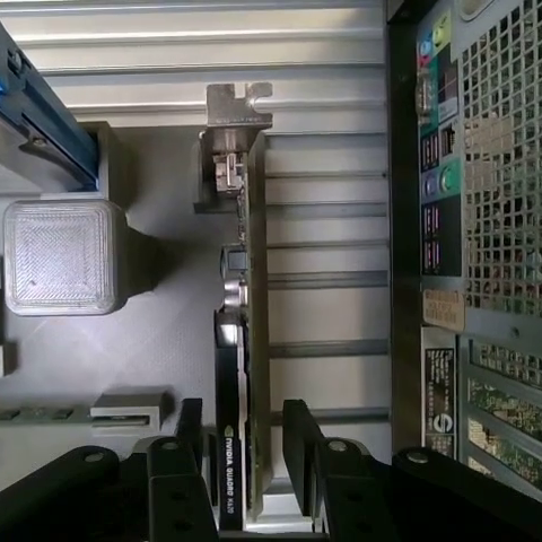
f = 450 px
Input: After turning the image 90 degrees clockwise, is the grey block at column 64, row 256 below or above the gpu? Answer in JSON.
Output: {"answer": "above"}
Input: Wedging a spacer between the grey block at column 64, row 256 and the gpu, should it be placed just left or right of the gpu in the image? Answer in JSON.
Output: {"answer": "left"}
Input: If the goal is to get the grey parts tray at column 167, row 339 farther from the photo's vertical midline, should I tap its left or right side? Answer in JSON.
Output: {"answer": "right"}
Input: In a depth visualization where nearer surfaces are drawn brighter, which would appear brighter, the grey block at column 64, row 256 or the gpu? Answer in JSON.
Output: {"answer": "the grey block"}
